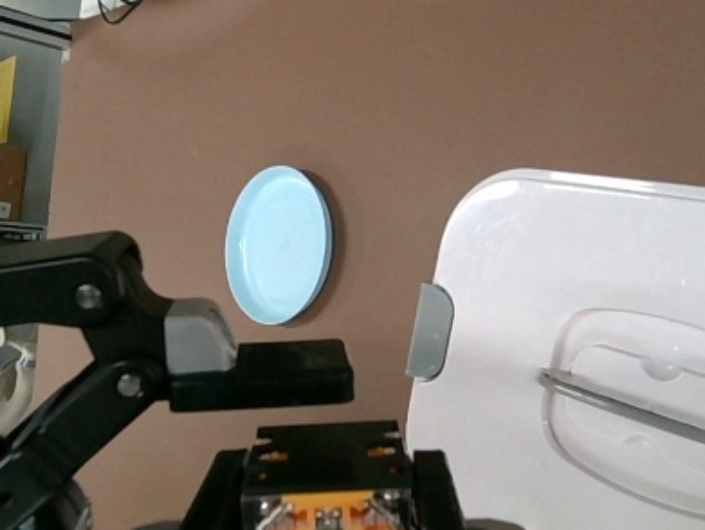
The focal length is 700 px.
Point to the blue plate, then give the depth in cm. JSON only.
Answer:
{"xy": [278, 246], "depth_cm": 81.3}

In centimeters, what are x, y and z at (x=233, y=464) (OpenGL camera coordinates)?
(-2.5, -4.2, -15.2)

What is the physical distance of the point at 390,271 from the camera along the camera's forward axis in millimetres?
706

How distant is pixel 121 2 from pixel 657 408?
106.8 cm

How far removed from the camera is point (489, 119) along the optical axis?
2.078 ft

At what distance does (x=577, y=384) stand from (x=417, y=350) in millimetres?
116

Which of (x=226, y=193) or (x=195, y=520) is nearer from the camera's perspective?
(x=195, y=520)

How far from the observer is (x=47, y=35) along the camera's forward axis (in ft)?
4.121

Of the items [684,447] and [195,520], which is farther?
[684,447]

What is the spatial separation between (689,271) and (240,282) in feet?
1.905

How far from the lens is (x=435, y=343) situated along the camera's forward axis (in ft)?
1.537

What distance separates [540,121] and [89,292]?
0.519 m

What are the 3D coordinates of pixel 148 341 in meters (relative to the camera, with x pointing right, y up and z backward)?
(-0.042, -0.016, -0.147)

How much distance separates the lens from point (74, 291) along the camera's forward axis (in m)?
0.142

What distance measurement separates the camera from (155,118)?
1.052m

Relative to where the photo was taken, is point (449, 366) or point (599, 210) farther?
point (449, 366)

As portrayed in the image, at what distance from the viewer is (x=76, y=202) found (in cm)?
122.6

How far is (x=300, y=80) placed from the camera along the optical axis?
825 millimetres
